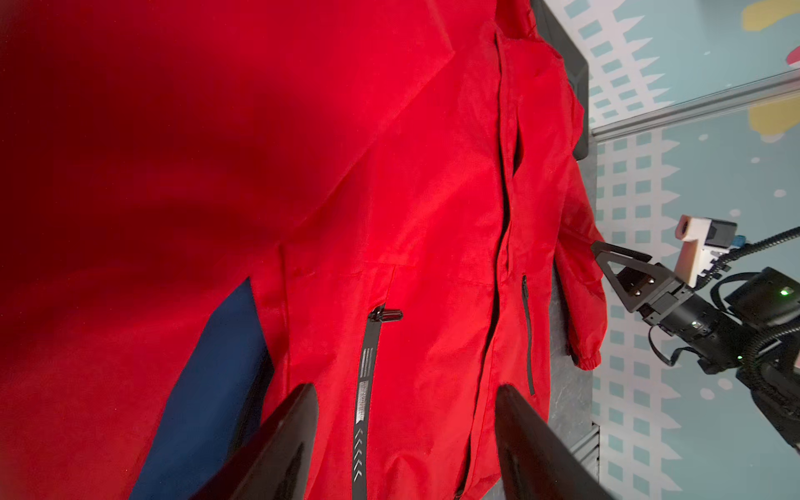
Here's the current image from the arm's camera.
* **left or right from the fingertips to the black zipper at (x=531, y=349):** right
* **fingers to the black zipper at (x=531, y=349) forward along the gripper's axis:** 0.26 m
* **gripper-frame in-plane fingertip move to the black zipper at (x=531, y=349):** 0.20 m to the right; 0.26 m down
